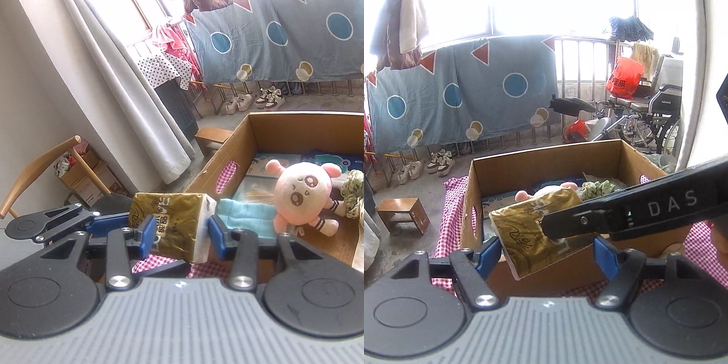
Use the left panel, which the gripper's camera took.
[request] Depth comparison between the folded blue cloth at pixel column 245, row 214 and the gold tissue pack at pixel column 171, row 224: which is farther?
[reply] folded blue cloth
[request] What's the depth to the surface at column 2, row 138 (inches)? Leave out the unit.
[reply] 44.4
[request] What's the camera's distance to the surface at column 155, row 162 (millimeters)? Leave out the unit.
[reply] 1330
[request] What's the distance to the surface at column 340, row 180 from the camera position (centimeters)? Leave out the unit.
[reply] 26.9
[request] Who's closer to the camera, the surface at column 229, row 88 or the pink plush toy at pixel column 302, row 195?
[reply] pink plush toy at pixel column 302, row 195
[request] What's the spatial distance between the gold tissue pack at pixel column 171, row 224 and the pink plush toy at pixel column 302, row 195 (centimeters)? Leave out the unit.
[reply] 21.7
